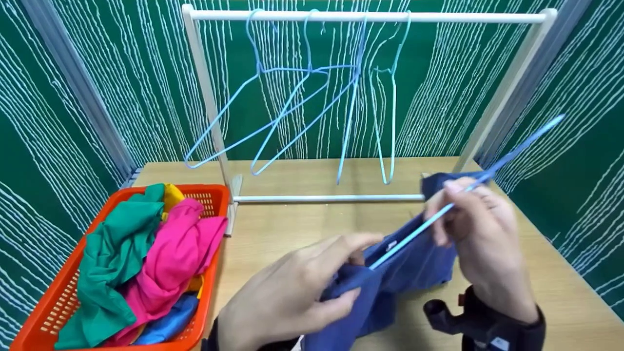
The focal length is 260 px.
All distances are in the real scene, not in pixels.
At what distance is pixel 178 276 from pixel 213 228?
0.102 m

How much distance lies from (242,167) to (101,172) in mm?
416

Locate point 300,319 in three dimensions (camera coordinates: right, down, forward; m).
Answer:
(0.001, 0.125, 0.228)

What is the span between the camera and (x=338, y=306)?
246 millimetres

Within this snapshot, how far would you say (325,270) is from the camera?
22.1cm

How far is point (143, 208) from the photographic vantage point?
0.420 meters

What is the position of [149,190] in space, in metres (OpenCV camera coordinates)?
(-0.333, 0.027, 0.570)

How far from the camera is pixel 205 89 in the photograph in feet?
1.598

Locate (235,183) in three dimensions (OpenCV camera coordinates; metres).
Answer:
(-0.191, 0.017, 0.765)

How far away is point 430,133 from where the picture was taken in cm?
84.2

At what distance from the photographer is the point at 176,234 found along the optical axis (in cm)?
43.6

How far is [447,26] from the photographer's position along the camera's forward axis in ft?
2.024

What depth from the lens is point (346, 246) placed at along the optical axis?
23.3 centimetres

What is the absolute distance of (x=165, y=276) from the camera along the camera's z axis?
0.423 metres
